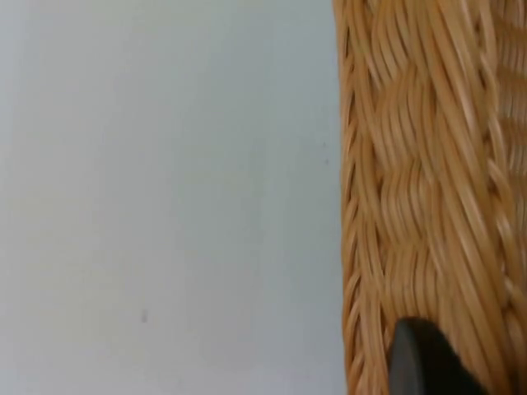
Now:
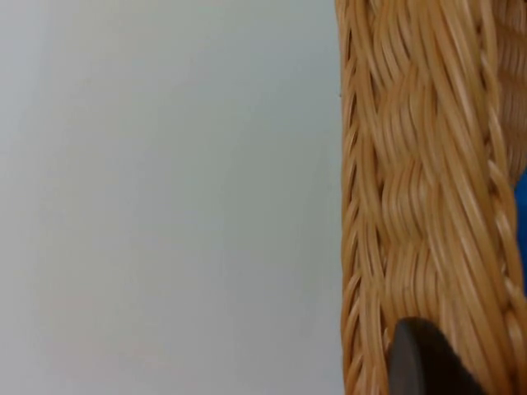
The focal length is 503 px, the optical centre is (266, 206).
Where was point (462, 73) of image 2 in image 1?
moved
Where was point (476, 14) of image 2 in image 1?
moved
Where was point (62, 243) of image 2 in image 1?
out of view
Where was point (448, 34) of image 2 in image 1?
moved
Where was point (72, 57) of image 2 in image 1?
out of view
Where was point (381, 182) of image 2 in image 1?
moved
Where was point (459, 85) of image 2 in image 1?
moved
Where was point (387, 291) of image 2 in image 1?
moved
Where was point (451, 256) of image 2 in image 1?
moved
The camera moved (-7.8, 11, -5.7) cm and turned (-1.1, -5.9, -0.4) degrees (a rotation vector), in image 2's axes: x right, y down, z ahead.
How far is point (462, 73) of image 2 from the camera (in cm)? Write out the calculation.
Same point in image 1: it moved, so can't triangulate
Estimated depth ≈ 10.8 cm
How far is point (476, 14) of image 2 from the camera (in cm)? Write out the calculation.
Same point in image 1: it moved, so can't triangulate
Estimated depth ≈ 10.9 cm
